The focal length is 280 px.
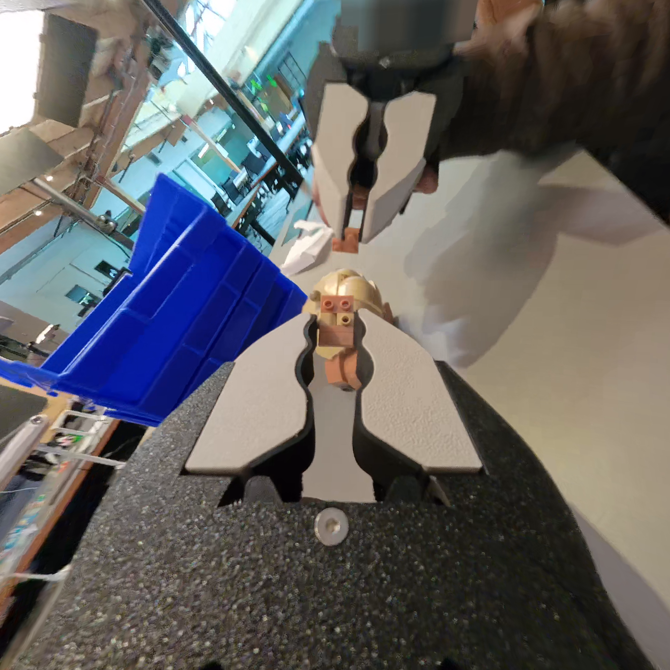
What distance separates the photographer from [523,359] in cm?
17.9

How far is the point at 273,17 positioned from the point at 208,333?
24.250ft

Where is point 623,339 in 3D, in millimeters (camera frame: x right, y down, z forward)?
(156, 3, 152)

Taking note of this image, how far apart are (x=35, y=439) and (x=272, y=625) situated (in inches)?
22.52

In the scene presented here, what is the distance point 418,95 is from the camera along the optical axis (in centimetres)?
16.1

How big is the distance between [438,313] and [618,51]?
0.788 ft

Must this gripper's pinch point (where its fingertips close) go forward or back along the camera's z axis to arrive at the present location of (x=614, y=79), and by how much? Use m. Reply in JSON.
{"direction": "forward", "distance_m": 0.082}

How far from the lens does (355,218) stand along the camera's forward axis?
1.635 feet

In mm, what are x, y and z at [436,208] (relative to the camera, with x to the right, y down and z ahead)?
(125, -155, 345)

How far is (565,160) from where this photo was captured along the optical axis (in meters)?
0.250

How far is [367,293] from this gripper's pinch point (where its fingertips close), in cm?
8.9

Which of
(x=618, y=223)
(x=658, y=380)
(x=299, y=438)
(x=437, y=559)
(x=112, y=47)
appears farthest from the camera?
(x=112, y=47)

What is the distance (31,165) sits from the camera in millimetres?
585

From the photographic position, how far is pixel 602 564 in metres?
0.115

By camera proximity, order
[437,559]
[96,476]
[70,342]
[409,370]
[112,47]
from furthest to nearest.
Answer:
[112,47], [96,476], [70,342], [409,370], [437,559]

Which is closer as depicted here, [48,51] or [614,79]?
[614,79]

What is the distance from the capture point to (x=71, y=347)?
0.411 meters

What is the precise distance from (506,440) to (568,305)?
16.1cm

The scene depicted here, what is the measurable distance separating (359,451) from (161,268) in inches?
9.92

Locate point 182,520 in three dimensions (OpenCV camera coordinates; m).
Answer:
(-0.029, 0.036, 0.054)

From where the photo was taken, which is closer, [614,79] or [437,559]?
[437,559]

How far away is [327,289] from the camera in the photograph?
0.793 feet

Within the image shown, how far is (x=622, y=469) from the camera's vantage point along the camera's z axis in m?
0.126

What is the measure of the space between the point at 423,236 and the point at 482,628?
1.115 feet

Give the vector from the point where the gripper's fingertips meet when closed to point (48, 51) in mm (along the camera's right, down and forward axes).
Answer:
(-513, -499, 361)

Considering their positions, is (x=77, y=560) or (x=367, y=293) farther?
(x=367, y=293)

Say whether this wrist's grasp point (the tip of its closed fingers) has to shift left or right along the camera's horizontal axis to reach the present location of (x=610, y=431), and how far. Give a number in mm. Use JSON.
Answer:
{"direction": "right", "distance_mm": 133}
